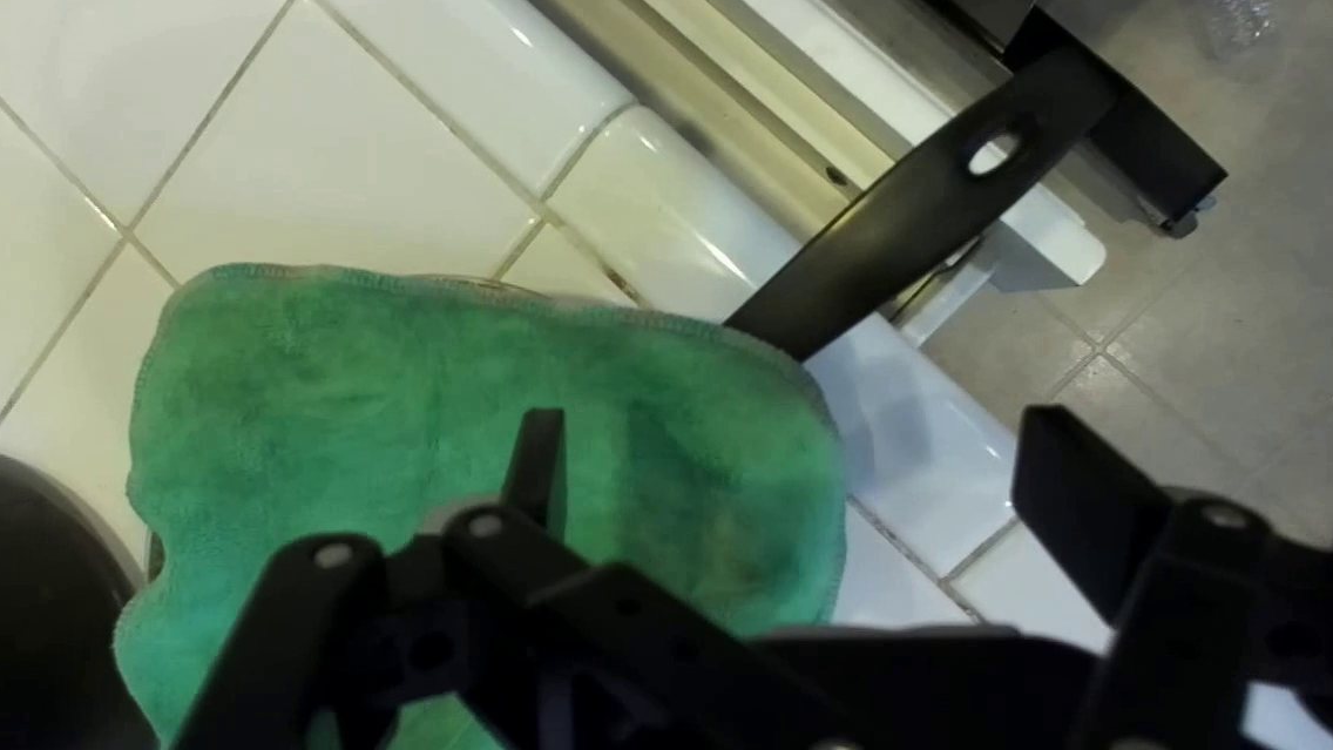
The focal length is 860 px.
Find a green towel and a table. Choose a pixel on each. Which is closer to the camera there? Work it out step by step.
Green towel: at (396, 434), depth ≈ 21.1 cm
Table: at (347, 150), depth ≈ 27.8 cm
Depths: 21.1 < 27.8
Closer: green towel
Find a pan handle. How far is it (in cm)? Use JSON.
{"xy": [912, 223], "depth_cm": 18.8}
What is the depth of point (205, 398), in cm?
20.4
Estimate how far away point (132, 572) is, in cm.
30.6
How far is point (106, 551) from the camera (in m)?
0.306
